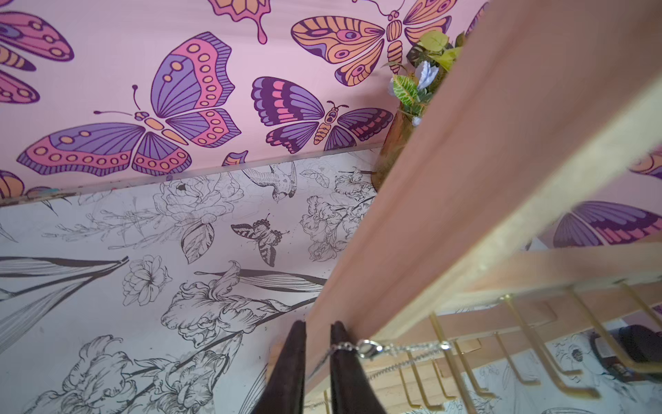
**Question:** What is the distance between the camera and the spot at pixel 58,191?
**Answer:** 14.5 inches

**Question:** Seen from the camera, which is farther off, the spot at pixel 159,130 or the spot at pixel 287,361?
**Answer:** the spot at pixel 159,130

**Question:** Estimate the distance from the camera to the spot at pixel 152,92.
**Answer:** 13.4 inches

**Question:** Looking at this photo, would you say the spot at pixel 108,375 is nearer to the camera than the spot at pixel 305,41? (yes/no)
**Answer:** yes

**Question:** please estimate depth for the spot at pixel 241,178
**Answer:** 17.7 inches

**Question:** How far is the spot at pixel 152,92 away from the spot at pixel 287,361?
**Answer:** 16.0 inches

